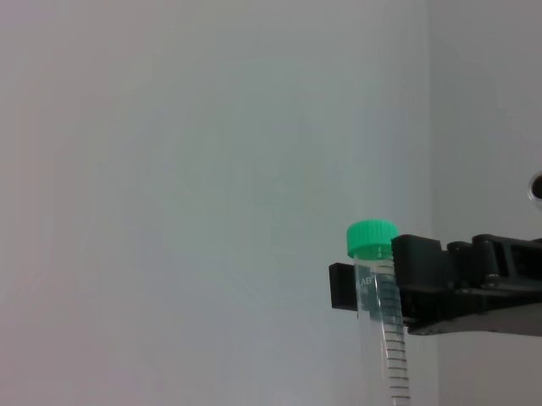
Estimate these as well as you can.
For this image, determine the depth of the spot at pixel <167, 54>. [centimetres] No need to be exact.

Approximately 46 centimetres.

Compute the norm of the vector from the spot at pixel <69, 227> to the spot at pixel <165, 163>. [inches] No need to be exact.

That's roughly 4 inches.

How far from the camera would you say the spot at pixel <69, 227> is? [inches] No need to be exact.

It's roughly 16 inches from the lens.

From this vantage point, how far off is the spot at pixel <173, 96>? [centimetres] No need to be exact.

About 47 centimetres from the camera.

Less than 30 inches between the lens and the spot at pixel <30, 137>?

yes

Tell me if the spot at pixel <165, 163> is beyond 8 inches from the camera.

yes

